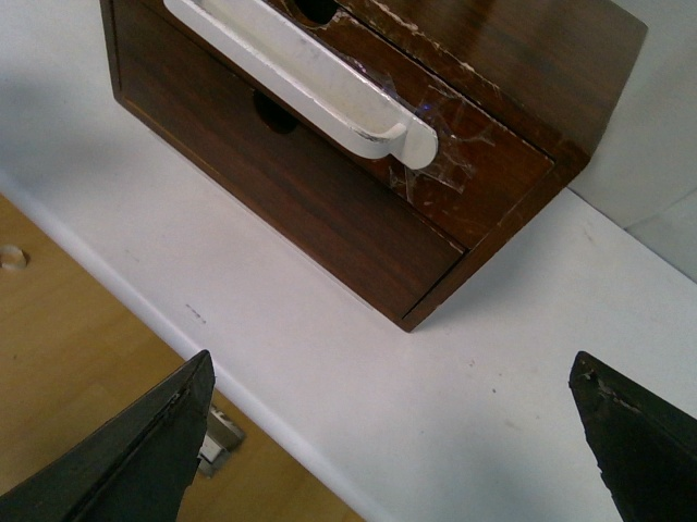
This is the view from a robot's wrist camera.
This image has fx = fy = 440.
Is the handle within a radius of 320mm around the gripper fingertips?
(A) Yes
(B) No

(A)

